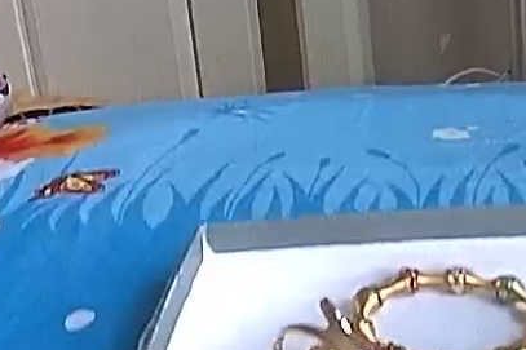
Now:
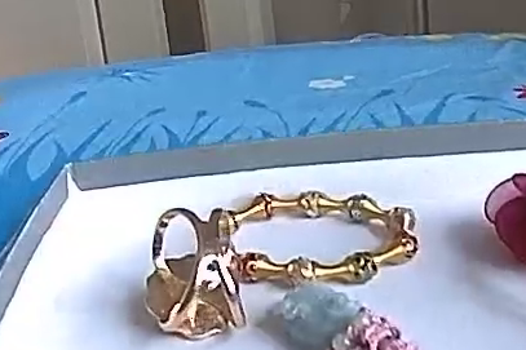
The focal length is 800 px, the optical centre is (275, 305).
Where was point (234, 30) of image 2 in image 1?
[334, 58]
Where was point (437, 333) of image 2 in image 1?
out of view
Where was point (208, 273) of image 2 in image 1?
out of view
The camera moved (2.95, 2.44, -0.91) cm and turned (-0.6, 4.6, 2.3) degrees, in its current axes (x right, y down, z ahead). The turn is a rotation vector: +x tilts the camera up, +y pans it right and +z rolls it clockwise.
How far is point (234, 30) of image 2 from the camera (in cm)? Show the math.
Same point in image 1: (334, 58)
Lens distortion: too large to triangulate
Estimated depth ≈ 82.9 cm
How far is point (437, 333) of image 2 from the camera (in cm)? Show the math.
Same point in image 1: out of view, so can't triangulate
Estimated depth ≈ 23.8 cm
